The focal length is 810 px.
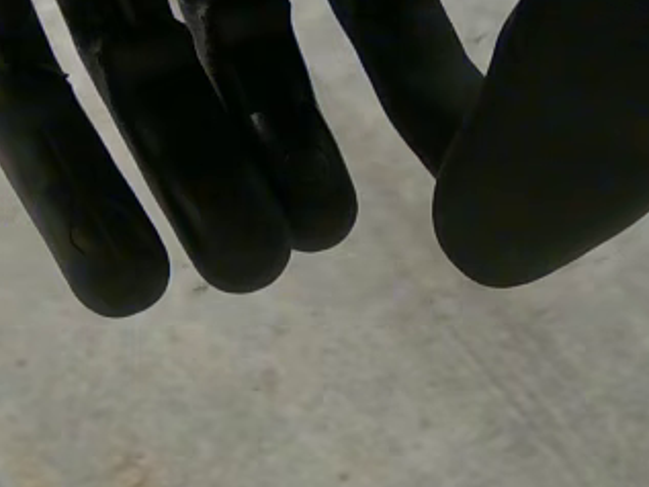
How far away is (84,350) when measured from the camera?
0.565 m

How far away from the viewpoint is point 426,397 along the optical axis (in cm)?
56.6

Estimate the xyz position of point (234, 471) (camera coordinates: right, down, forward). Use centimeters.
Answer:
(-6.2, 15.7, 54.4)

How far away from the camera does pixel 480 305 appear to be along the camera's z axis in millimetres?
589

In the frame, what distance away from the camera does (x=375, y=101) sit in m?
0.635

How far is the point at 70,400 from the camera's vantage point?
1.817ft

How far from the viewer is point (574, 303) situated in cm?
59.3

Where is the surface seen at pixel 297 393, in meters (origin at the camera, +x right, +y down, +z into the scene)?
(-0.019, 0.107, 0.563)

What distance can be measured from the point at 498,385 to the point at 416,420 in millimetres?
65

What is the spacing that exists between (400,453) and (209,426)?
13.4 centimetres

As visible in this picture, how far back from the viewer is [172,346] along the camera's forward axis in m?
0.569

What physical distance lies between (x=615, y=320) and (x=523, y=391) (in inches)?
3.56

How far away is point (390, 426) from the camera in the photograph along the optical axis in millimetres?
559

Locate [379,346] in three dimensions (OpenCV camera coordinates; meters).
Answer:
(0.040, 0.075, 0.576)

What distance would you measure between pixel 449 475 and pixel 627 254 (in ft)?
0.711

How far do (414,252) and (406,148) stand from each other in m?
0.084

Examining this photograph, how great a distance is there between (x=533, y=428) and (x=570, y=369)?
0.052 m

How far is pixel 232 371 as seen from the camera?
1.855ft
